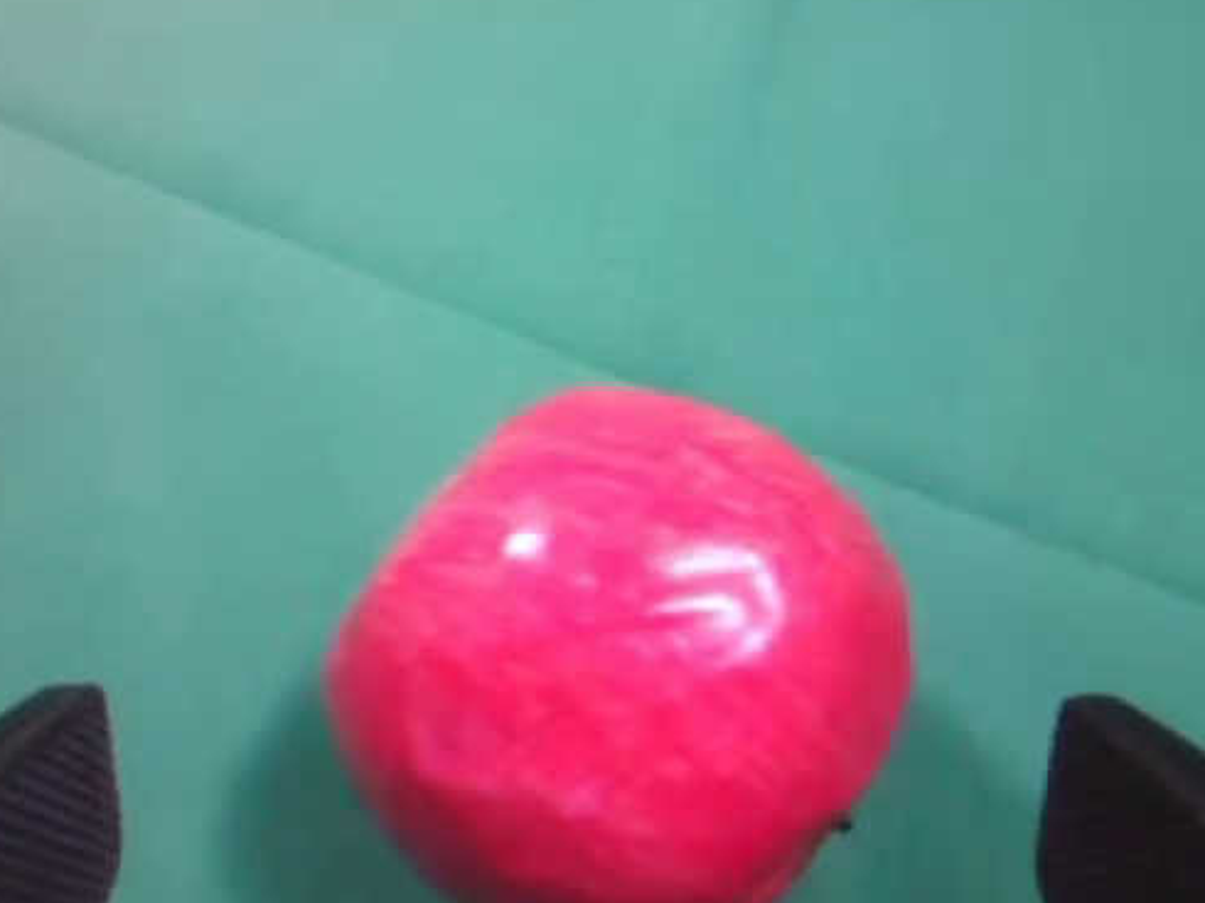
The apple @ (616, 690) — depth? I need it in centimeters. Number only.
13.8
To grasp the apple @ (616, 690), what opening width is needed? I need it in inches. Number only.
2.5
